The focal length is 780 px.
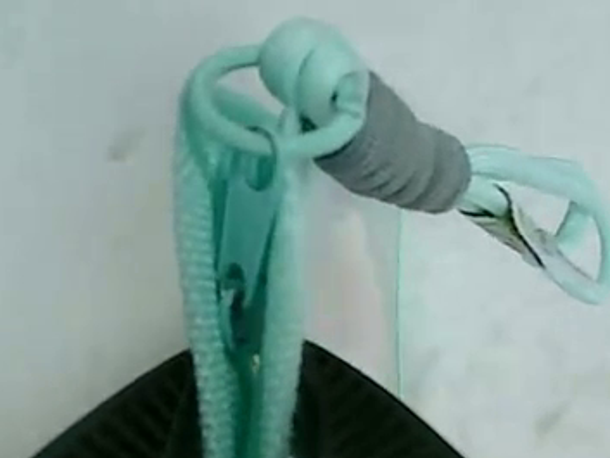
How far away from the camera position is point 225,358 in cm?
13.2

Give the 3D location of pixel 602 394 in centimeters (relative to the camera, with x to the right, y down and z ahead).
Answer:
(11.1, 6.2, 29.3)

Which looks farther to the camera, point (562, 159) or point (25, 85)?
point (25, 85)

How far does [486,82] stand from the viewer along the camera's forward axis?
0.336 metres

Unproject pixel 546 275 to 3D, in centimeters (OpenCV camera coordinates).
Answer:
(9.5, 1.8, 30.8)

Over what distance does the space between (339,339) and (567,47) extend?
0.155m

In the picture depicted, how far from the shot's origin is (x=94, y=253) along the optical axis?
0.371 metres

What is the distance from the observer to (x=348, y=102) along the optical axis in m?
0.122

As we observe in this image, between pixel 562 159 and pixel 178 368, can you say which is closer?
pixel 178 368

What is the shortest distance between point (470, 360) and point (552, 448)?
4.3 centimetres

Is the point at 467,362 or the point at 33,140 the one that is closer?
the point at 467,362

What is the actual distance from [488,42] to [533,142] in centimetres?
5.0

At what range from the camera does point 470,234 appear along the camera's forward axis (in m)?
0.322

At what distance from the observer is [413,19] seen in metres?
0.352

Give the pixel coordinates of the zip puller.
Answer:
(394, 158)

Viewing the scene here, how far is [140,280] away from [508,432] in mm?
174

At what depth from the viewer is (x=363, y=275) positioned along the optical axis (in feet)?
1.084

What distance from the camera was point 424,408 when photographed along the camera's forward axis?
0.309 m
